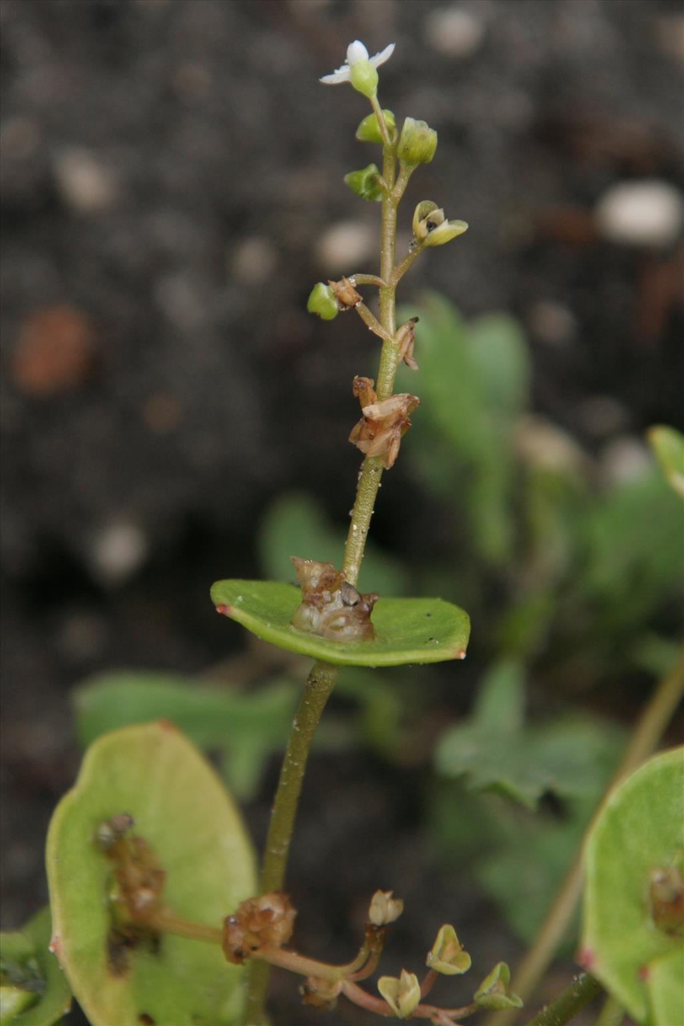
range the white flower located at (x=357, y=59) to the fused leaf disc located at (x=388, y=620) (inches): 2
